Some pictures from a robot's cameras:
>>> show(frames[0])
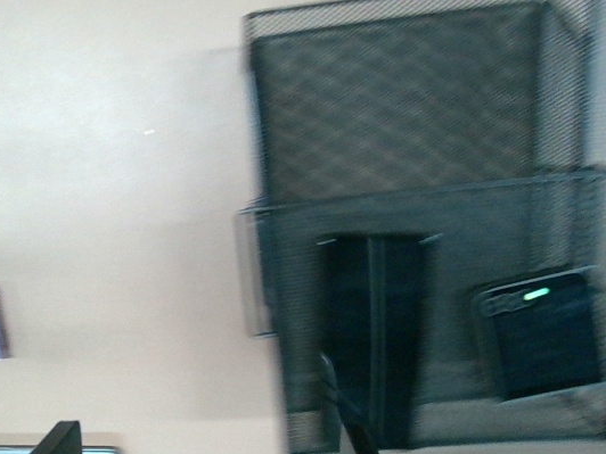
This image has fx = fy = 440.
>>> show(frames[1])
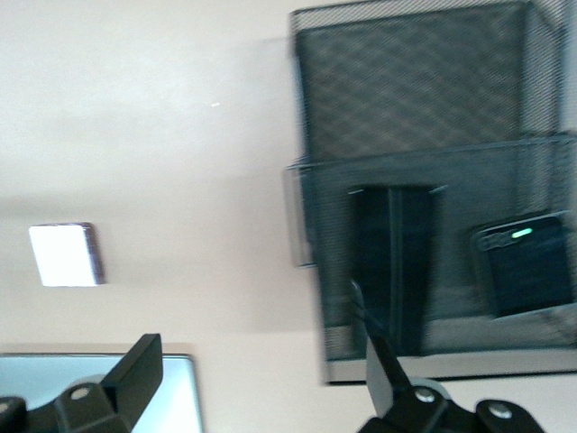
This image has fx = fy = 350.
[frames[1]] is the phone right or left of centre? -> Right.
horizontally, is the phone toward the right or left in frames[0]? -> Right.
